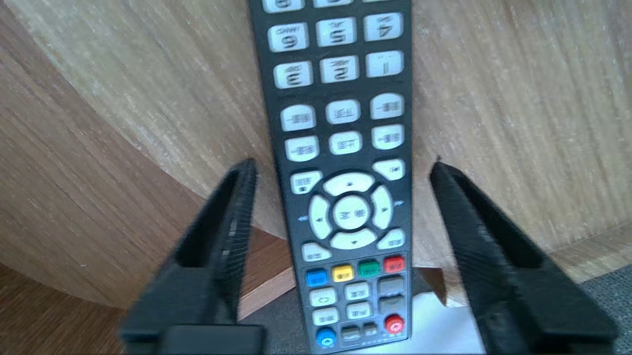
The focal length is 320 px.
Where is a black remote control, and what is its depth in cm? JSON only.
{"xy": [334, 43], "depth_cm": 9.6}
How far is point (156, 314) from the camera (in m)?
0.063
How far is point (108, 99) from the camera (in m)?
0.114
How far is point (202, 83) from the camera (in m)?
0.115
